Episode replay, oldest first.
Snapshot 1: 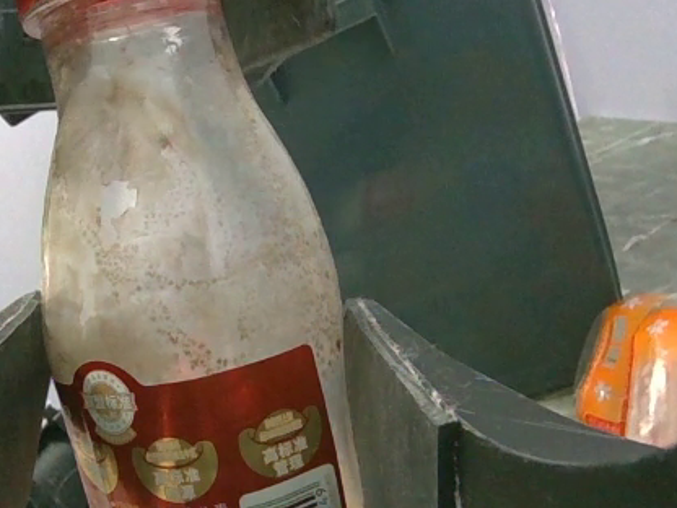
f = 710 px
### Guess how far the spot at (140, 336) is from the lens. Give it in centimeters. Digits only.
11.3

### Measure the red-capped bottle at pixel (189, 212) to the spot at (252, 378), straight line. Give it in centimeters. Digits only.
2.9

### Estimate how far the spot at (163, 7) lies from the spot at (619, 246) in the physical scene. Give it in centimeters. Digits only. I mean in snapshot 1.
64.3

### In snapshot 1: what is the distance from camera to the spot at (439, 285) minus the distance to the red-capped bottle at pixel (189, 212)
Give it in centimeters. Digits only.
39.2

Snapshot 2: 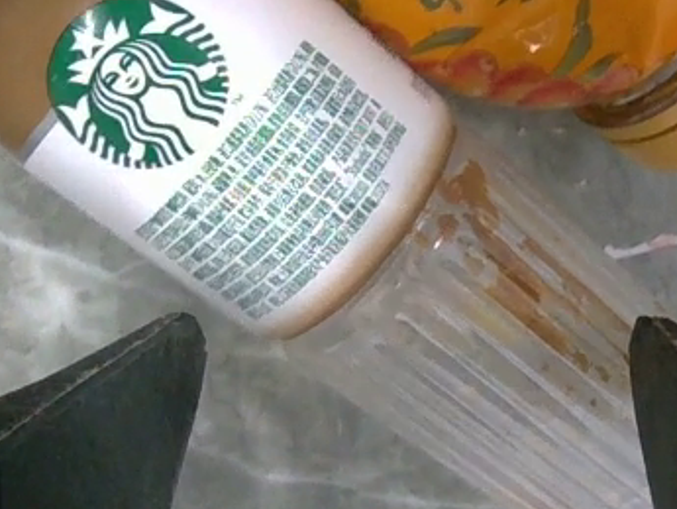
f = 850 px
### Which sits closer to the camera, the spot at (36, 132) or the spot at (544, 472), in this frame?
spot at (36, 132)

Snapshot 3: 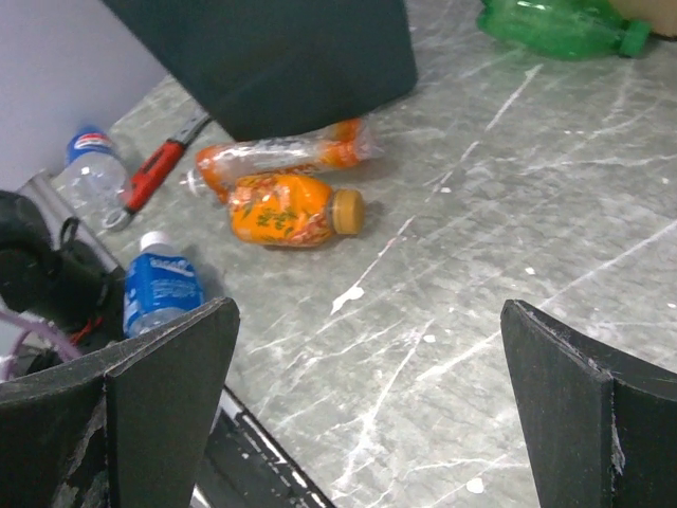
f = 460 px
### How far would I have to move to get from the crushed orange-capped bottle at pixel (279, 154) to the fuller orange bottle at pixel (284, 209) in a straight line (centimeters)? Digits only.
5.9

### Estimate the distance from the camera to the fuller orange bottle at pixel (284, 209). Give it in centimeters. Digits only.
41.0

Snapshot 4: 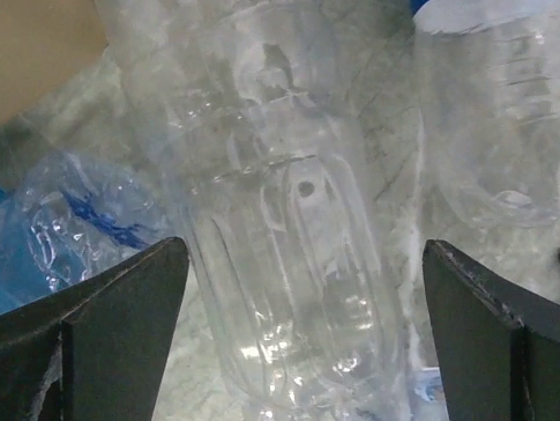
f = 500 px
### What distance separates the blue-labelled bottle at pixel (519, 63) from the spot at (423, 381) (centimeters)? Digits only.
11.9

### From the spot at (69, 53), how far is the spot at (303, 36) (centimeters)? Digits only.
7.6

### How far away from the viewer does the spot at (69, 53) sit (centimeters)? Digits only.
15.7

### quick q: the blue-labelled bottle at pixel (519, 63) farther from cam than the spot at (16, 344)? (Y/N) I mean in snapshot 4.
Y

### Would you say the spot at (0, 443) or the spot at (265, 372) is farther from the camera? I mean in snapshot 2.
spot at (265, 372)

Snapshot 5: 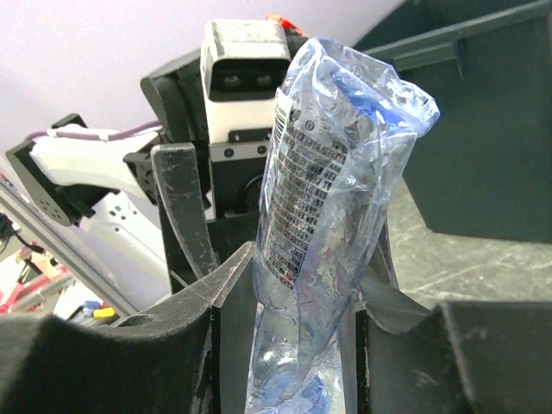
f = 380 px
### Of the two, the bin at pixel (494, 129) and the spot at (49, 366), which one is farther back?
bin at pixel (494, 129)

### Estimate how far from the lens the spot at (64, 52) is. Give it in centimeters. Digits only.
69.1

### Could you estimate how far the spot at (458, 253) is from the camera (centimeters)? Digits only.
58.0

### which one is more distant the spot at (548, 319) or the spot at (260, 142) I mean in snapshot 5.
spot at (260, 142)

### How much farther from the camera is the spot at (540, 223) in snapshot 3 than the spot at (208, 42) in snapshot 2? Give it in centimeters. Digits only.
24.3

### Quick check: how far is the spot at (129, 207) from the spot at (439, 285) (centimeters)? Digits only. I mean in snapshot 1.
40.6

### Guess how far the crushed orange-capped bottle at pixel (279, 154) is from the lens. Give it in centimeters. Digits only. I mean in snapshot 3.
43.3

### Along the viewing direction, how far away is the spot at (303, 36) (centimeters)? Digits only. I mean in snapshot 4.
17.6

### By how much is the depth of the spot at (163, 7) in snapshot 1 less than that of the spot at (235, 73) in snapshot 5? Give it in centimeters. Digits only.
7.5

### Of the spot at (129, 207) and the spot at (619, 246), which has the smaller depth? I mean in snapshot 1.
spot at (129, 207)

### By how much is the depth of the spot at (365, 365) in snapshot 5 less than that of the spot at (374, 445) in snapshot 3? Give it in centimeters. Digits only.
25.6

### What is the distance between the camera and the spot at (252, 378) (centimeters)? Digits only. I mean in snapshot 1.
11.6

